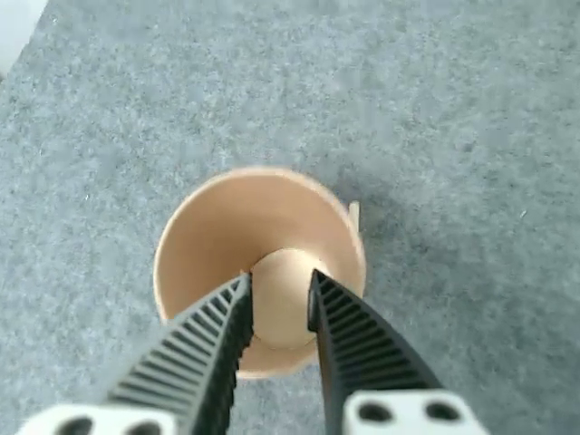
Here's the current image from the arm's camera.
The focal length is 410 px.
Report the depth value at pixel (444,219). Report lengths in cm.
Maybe 21.8 cm.

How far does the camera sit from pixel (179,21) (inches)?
Roughly 12.0 in.

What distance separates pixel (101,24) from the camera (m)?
0.319 m from the camera.

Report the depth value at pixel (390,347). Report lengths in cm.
Looks like 9.4 cm.

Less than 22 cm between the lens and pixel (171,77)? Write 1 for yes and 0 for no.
0

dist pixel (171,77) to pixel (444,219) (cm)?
They're about 21.0 cm apart.

